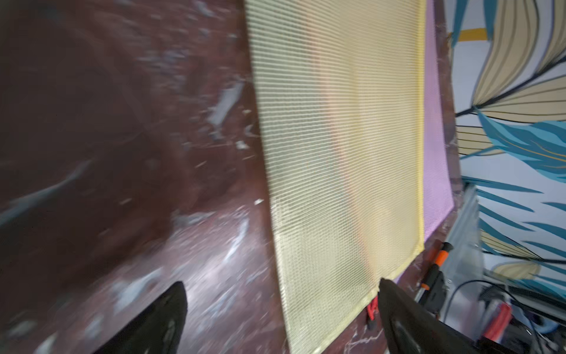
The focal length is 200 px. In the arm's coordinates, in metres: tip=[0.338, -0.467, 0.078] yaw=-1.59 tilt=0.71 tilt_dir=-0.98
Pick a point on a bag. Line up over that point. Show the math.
Bag: pixel (336, 154)
Going straight down, the gripper lands at: (236, 246)
Error right in the picture ≈ 0.098 m
Error up in the picture ≈ 0.061 m
Picture right, in the arm's axes = (cos(yaw), sin(yaw)) = (cos(-1.59), sin(-1.59)) = (-0.019, -1.000)
Picture up, in the arm's axes = (-sin(yaw), cos(yaw)) = (1.000, -0.019)
Move = error right × picture right + error up × picture up = 0.098 × (-0.019, -1.000) + 0.061 × (1.000, -0.019) = (0.059, -0.099) m
New position = tip + move = (0.338, -0.467) + (0.059, -0.099) = (0.397, -0.566) m
Length of the move = √(0.059² + (-0.099)²) = 0.115 m
Lined up already (within 0.02 m)? 0.115 ≥ 0.02, so no
